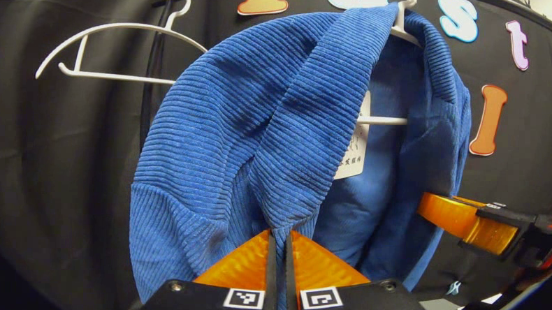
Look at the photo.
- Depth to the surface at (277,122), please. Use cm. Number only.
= 13.3
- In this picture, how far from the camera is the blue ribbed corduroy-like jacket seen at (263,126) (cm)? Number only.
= 14.7
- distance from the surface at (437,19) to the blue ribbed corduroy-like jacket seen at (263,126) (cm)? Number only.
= 78.4
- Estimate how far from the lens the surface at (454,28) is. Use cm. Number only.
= 44.7
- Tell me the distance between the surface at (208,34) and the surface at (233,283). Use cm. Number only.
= 86.4
